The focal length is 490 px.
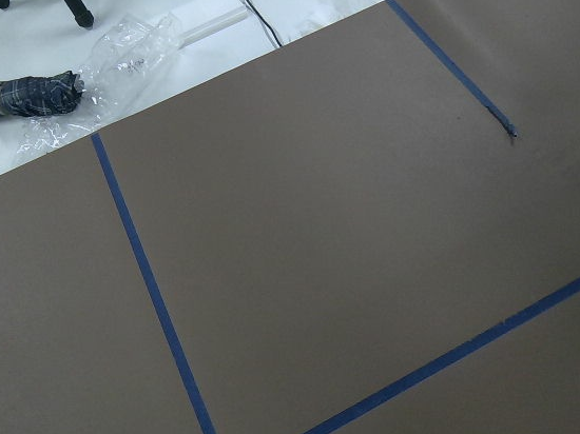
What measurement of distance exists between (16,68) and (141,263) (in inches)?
19.55

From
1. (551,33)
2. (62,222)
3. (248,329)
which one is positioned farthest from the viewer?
(551,33)

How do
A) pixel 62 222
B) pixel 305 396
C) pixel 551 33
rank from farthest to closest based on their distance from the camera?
pixel 551 33
pixel 62 222
pixel 305 396

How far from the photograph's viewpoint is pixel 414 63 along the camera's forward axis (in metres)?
0.571

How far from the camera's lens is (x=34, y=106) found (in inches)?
27.09

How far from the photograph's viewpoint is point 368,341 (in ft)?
1.438

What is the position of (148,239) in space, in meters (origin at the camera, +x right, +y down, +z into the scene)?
(-0.146, 0.023, 0.502)

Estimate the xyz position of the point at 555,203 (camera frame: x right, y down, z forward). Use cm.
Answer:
(25.6, -1.3, 48.0)

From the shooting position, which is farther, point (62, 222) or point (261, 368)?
point (62, 222)

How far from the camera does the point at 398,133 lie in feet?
1.742

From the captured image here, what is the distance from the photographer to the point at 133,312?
46.9 cm

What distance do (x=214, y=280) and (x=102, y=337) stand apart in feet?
0.383

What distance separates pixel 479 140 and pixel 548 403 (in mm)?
259

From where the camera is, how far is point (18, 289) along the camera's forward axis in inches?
19.30

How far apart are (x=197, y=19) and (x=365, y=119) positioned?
15.64 inches

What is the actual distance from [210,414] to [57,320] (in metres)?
0.178

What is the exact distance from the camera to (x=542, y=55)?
56.0 centimetres

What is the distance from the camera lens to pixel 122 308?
47.2cm

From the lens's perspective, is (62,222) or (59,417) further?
(62,222)

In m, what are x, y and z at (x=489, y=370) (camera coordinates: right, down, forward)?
(0.168, 0.129, 0.419)

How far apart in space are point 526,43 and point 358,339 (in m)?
0.398

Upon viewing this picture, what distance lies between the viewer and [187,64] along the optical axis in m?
0.744
